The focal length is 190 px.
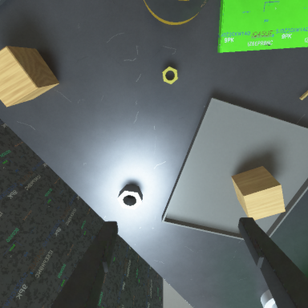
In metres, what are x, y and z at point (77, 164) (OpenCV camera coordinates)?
(-0.110, 0.016, 0.278)

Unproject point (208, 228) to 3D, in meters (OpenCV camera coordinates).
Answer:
(0.092, 0.127, 0.318)

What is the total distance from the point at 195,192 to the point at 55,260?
0.42 metres

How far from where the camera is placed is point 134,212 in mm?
315

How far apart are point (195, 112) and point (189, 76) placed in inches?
1.69

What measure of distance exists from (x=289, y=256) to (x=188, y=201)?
24.6cm

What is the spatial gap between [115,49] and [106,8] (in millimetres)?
38

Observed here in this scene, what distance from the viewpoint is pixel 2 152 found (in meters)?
0.51

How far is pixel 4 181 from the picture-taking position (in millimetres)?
477

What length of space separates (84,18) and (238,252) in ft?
1.42

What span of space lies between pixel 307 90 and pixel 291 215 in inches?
8.10

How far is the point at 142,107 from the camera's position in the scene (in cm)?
23.9

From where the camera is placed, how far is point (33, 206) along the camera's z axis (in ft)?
1.67

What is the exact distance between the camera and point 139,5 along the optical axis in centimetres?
19.3

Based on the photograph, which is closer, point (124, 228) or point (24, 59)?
point (24, 59)

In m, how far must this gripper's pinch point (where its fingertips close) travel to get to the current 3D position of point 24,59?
0.21

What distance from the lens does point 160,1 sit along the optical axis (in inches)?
5.25

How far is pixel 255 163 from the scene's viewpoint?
0.27 metres

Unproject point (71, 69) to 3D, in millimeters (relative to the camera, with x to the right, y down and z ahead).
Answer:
(-95, -97, 222)

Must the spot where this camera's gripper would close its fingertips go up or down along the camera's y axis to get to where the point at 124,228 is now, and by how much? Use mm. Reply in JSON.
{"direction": "down", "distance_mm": 79}

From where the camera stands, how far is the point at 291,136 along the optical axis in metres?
0.24
